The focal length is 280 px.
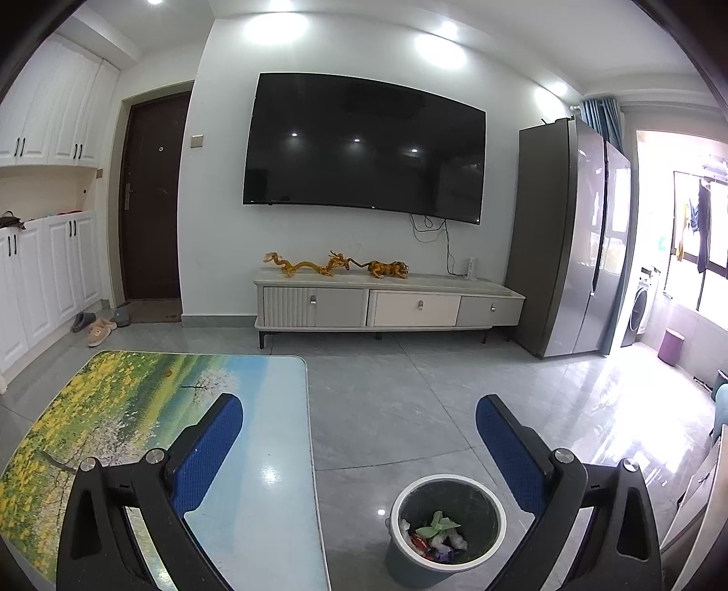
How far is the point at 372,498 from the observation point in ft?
2.410

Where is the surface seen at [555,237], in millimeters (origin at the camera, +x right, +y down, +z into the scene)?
(1327, -533, 1500)

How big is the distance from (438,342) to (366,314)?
0.582 metres

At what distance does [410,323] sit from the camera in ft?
5.638

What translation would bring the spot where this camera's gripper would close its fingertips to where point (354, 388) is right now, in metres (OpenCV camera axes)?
(-0.027, 0.302, 1.173)

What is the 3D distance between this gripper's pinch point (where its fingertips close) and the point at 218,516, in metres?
0.285

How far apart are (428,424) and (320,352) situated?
0.764 m

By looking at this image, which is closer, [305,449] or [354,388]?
[305,449]

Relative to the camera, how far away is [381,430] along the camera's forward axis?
104.2 cm

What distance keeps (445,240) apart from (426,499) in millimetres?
1699

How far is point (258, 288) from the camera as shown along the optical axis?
1.434 meters

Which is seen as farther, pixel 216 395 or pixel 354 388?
pixel 354 388

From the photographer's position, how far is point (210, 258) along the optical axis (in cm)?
160.0

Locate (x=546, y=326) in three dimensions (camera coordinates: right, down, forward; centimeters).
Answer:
(130.4, 6.9, 163.8)

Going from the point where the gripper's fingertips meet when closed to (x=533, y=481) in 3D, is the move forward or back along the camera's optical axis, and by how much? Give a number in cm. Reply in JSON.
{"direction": "back", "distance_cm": 6.8}

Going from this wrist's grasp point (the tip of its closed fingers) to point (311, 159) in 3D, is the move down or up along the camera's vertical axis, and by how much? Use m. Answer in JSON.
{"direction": "up", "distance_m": 0.961}

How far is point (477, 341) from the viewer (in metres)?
1.923

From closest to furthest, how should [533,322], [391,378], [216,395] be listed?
[216,395] → [391,378] → [533,322]

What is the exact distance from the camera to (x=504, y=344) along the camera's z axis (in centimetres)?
191.6

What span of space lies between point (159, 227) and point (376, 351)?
2178 millimetres

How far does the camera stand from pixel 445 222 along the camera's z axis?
5.960 ft

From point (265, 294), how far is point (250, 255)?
0.376 meters

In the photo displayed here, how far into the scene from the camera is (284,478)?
317 mm

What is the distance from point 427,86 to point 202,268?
78.65 inches

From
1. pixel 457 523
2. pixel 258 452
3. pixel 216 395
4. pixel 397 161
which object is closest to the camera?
pixel 258 452

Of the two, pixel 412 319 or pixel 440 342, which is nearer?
pixel 412 319

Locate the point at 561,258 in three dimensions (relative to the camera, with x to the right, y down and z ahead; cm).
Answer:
(133.6, -38.6, 147.0)
